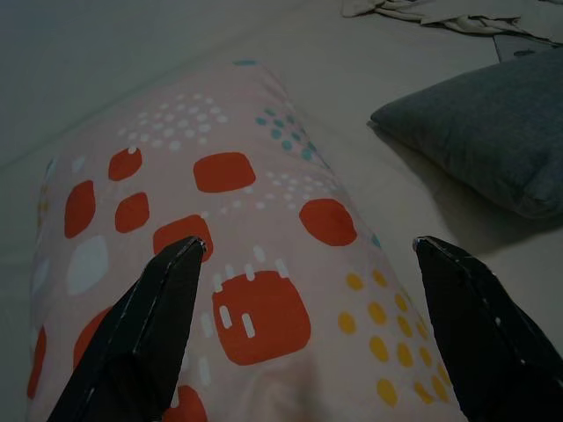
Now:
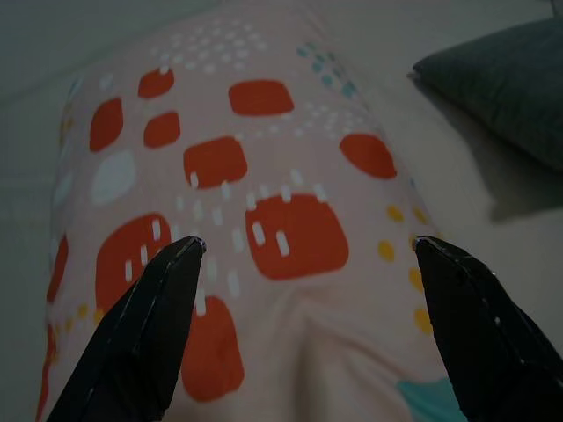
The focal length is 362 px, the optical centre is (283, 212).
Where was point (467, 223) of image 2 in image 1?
hidden
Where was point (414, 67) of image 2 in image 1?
[372, 117]
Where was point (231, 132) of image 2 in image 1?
[197, 210]
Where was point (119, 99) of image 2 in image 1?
[90, 182]
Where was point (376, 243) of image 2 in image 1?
[337, 315]
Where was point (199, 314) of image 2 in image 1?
[173, 405]
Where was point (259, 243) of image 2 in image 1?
[226, 326]
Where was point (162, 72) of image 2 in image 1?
[130, 152]
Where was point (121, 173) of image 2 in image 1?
[95, 260]
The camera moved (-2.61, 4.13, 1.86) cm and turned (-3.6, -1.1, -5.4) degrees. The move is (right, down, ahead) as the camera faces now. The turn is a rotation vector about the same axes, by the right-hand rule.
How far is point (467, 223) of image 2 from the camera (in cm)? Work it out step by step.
Same point in image 1: hidden, so can't triangulate
Depth ≈ 38.2 cm
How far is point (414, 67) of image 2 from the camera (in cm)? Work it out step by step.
Same point in image 1: (372, 117)
Lens distortion: small
Without the rotation = (372, 117) rotated by (3.6, 1.1, 5.4) degrees = (391, 101)
Shift in y = 101 − 67 = 34 px
Pixels from centre = 101 − 212 = -111 px
Depth = (focal length × move down − pixels from centre × move ahead) / shift = (362 × 4.13 − (-111) × 1.86) / 34 = (1495.06 − (-206.46)) / 34 = 1701.52 / 34 = 50.0 cm
